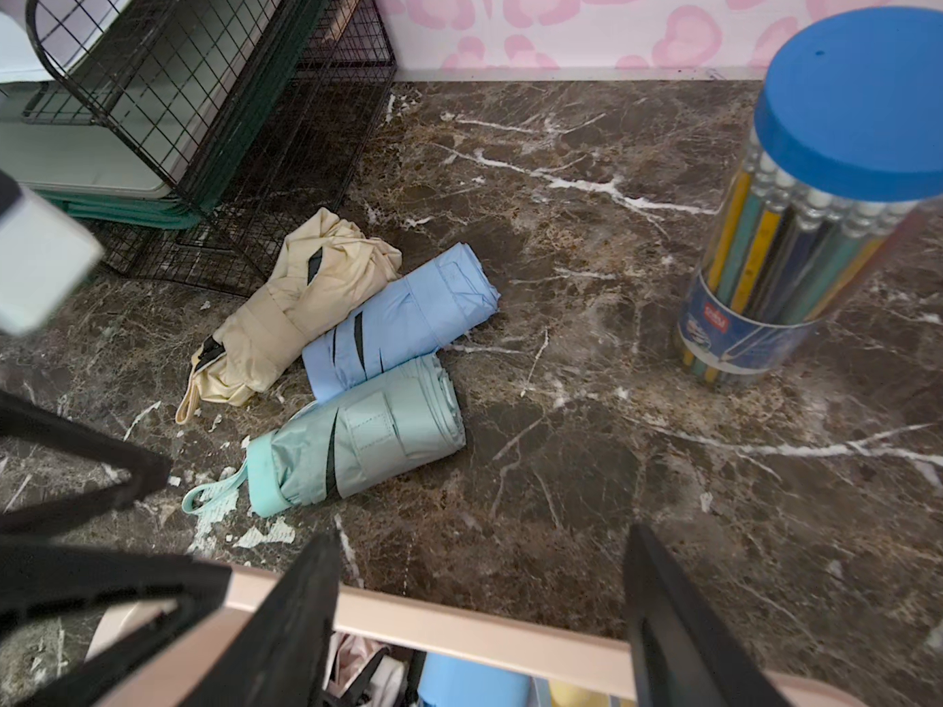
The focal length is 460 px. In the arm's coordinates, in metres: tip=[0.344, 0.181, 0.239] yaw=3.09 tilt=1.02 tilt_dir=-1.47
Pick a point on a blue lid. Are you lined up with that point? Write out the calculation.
Blue lid: pixel (882, 115)
Where the gripper would land, going straight down: (550, 583)
Offset right in the picture ≈ 0.124 m
Offset up in the picture ≈ 0.114 m
Picture right, in the arm's axes = (cos(yaw), sin(yaw)) = (cos(3.09), sin(3.09)) = (-0.999, 0.052)
Picture up, in the arm's axes = (-sin(yaw), cos(yaw)) = (-0.052, -0.999)
Move = offset right * picture right + offset up * picture up = 0.124 * (-0.999, 0.052) + 0.114 * (-0.052, -0.999) = (-0.130, -0.107) m
Target = tip + move = (0.344, 0.181) + (-0.130, -0.107) = (0.214, 0.074) m
Length of the move = sqrt((-0.130)^2 + (-0.107)^2) = 0.168 m
Lined up (within 0.02 m)? 0.168 >= 0.02, so no
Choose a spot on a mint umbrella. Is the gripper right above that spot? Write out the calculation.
Mint umbrella: pixel (363, 441)
Where the gripper would land, going straight down: (550, 583)
Offset right in the picture ≈ -0.114 m
Offset up in the picture ≈ 0.075 m
Picture right, in the arm's axes = (cos(yaw), sin(yaw)) = (cos(3.09), sin(3.09)) = (-0.999, 0.052)
Picture up, in the arm's axes = (-sin(yaw), cos(yaw)) = (-0.052, -0.999)
Move = offset right * picture right + offset up * picture up = -0.114 * (-0.999, 0.052) + 0.075 * (-0.052, -0.999) = (0.110, -0.081) m
Target = tip + move = (0.344, 0.181) + (0.110, -0.081) = (0.454, 0.100) m
Length of the move = sqrt(0.110^2 + (-0.081)^2) = 0.137 m
Lined up (within 0.02 m)? 0.137 >= 0.02, so no
